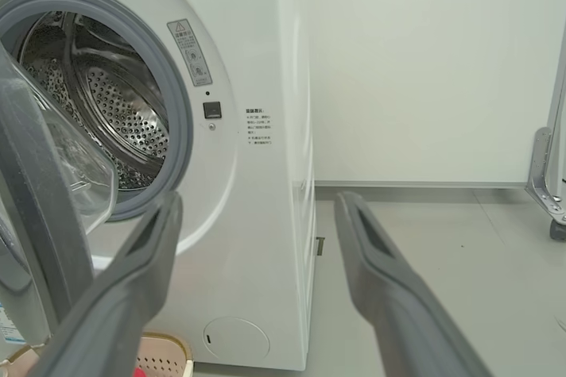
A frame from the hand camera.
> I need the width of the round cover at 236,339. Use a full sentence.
To fit around the round cover at 236,339, the fingers should spread 9.7 centimetres.
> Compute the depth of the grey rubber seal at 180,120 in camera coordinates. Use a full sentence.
The camera depth at the grey rubber seal at 180,120 is 46.1 centimetres.
